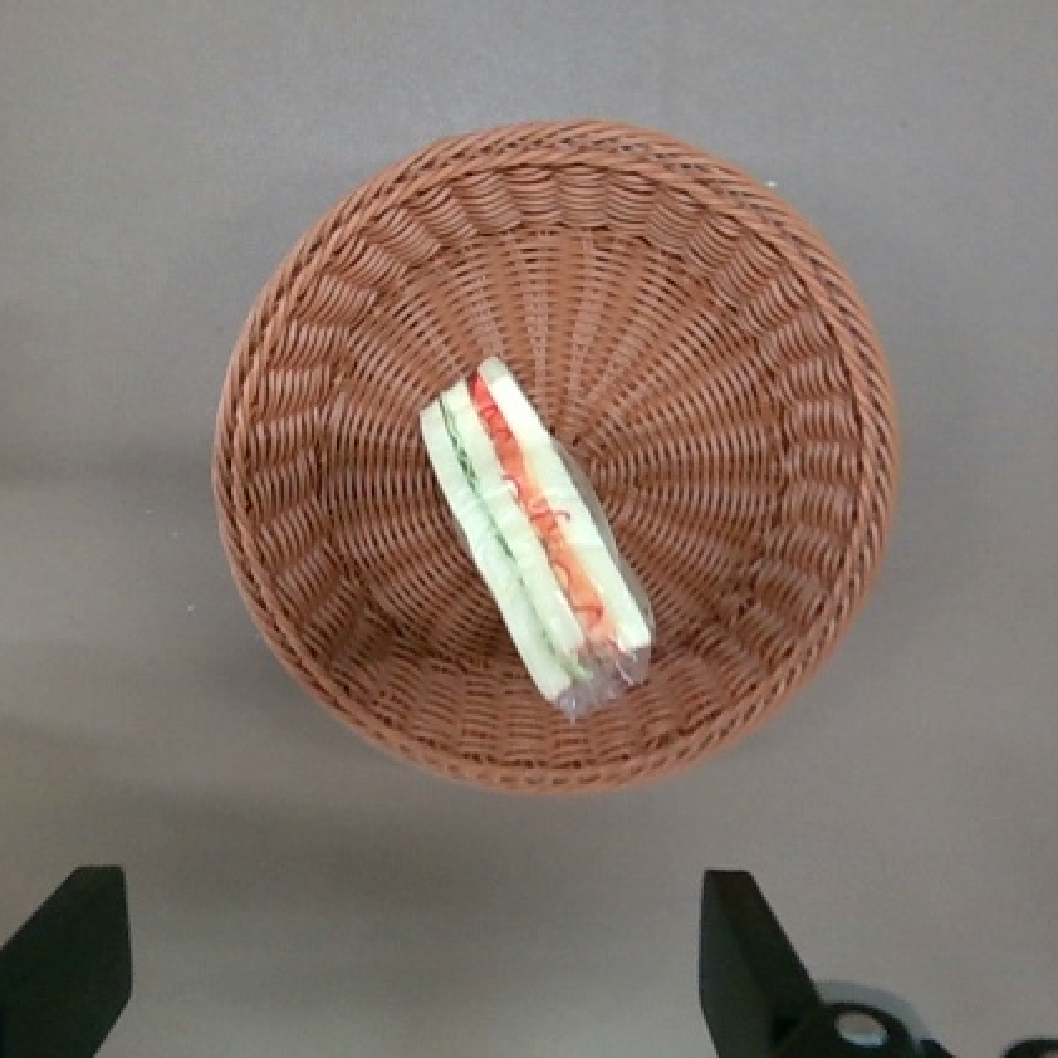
Question: In a largest-first ranking, would it be wrong to place the sandwich ahead of the round reddish-brown basket at pixel (740,332)?
Answer: yes

Question: Claim one says the sandwich is the smaller object; claim two says the round reddish-brown basket at pixel (740,332) is the smaller object. Which is right, claim one or claim two?
Answer: claim one

